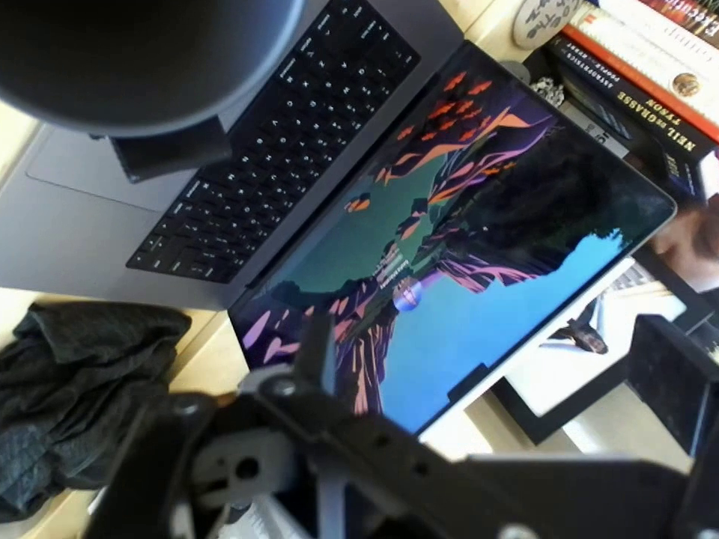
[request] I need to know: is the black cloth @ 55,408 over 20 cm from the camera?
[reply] Yes
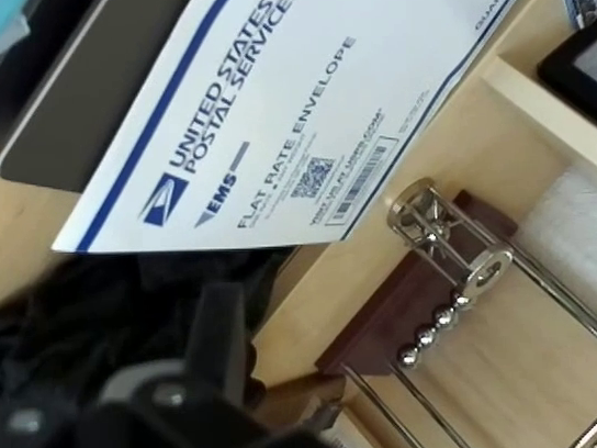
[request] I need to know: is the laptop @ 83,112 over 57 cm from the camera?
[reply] No
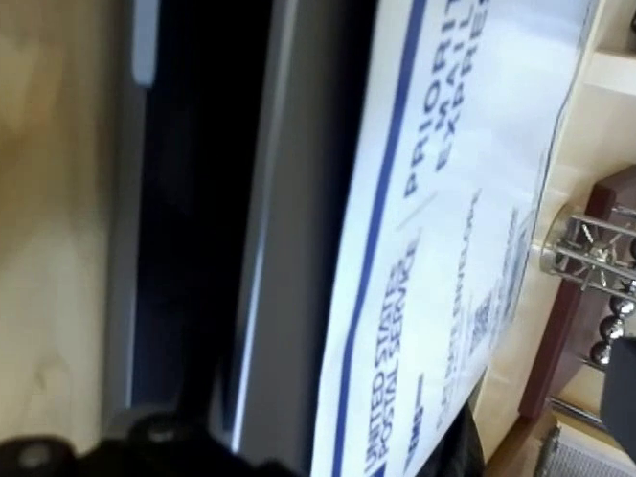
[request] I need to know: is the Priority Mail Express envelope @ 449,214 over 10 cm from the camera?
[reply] Yes
